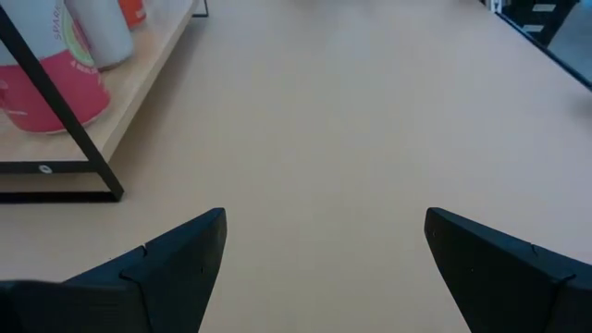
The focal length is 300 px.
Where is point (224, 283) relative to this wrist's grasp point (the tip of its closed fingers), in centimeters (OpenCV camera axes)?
(-6.2, 6.1, 10.1)

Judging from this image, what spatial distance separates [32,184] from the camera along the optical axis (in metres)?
0.25

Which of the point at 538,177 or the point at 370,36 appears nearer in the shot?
the point at 538,177

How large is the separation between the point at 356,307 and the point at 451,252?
0.13 meters

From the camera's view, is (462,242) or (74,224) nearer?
(462,242)

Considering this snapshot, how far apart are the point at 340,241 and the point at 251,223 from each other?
0.246 ft

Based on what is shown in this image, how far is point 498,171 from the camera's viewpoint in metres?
0.29

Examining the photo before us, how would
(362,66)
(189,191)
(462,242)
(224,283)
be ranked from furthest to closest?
(362,66) > (189,191) > (224,283) > (462,242)

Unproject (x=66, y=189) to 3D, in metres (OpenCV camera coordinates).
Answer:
(-0.199, 0.017, 0.255)

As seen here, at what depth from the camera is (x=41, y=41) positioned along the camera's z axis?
20.4cm

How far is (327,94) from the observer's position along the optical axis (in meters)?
0.39

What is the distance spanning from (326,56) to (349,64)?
37mm

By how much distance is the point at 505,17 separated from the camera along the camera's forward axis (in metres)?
0.58

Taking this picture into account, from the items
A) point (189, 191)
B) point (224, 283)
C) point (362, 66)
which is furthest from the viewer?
point (362, 66)

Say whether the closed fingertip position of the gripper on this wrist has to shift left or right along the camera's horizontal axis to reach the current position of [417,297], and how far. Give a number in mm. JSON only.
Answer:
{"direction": "right", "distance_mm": 71}

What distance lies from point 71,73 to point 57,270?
14.7cm

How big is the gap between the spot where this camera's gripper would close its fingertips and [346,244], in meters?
0.14

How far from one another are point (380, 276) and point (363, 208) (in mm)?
64

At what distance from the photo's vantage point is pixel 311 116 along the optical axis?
1.193 ft

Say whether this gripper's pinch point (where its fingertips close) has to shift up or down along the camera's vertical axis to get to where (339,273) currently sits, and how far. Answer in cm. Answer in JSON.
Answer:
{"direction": "down", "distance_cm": 5.6}

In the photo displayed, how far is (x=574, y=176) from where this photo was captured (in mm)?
286

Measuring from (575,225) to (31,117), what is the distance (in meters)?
0.45

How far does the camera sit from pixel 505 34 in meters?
0.49

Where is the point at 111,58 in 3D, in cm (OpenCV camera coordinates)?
(-19.9, -11.7, 31.5)

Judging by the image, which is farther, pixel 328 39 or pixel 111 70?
pixel 328 39

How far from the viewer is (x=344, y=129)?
1.138ft

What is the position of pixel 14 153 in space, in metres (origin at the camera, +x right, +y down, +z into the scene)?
(-0.226, -0.013, 0.236)
